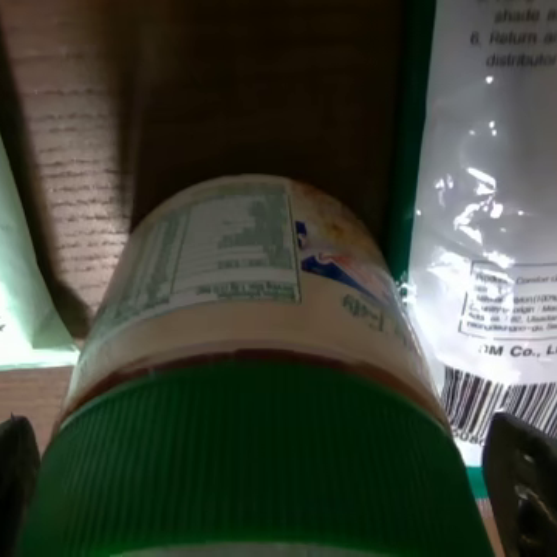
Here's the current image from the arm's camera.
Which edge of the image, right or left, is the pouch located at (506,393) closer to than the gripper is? Right
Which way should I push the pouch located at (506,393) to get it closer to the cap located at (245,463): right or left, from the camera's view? Left
